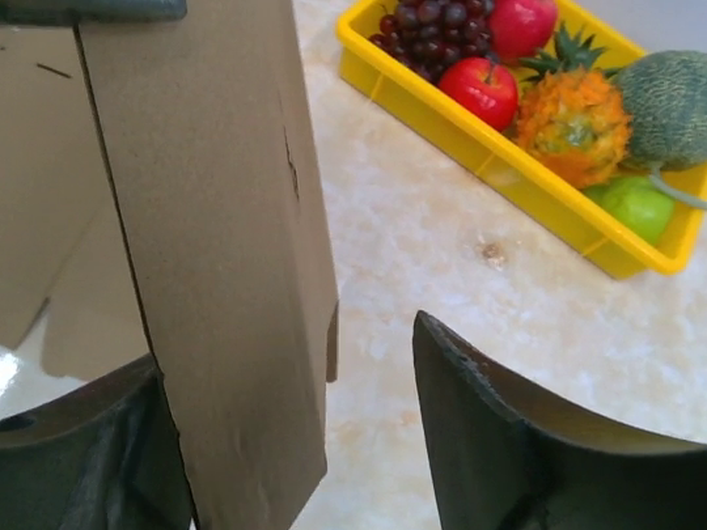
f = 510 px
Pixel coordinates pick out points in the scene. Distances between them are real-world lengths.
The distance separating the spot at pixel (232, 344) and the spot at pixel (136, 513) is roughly 1.3 inches.
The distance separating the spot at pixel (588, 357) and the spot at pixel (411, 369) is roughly 6.5 inches.
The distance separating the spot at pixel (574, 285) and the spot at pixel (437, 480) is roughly 16.1 inches.
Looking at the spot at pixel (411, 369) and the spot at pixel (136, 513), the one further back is the spot at pixel (411, 369).
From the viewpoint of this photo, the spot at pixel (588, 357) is 17.9 inches away.
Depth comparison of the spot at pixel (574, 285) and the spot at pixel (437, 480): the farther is the spot at pixel (574, 285).
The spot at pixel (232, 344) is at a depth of 4.0 inches.
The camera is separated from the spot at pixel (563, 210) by 18.2 inches.
